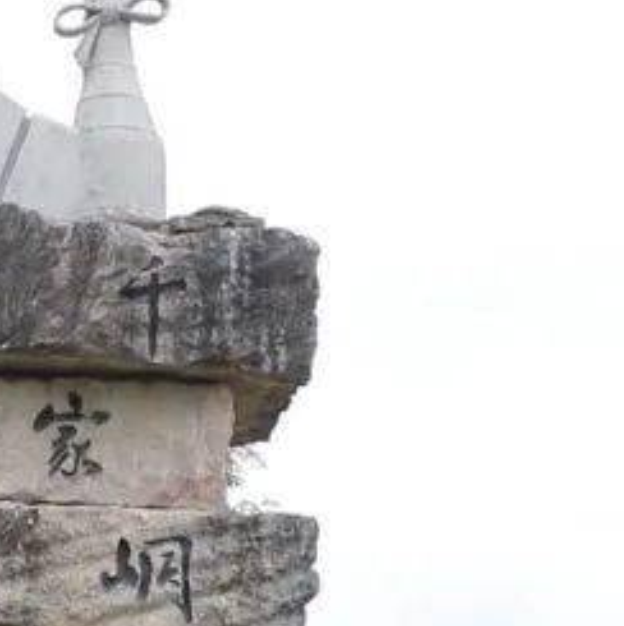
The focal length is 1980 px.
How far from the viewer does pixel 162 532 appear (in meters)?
8.90

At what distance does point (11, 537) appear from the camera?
342 inches

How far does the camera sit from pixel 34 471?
9.00m

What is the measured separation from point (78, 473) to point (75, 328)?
700mm

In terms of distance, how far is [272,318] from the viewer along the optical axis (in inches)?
363

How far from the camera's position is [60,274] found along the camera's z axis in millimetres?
8885

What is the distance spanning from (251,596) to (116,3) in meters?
3.23

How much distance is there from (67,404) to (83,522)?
613mm

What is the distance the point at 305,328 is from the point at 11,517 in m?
1.66

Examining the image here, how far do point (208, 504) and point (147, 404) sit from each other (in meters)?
0.55

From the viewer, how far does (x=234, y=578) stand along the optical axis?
8.95 metres

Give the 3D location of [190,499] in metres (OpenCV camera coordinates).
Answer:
(-0.57, 0.87, 9.17)

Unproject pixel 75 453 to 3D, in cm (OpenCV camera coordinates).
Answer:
(-109, 65, 907)

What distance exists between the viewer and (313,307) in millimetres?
9366

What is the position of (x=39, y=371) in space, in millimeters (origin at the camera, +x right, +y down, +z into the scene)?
(-1262, 271, 9109)

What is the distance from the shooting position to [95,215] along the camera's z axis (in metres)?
9.22

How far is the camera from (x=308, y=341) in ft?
30.6

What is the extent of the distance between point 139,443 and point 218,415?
0.42 meters
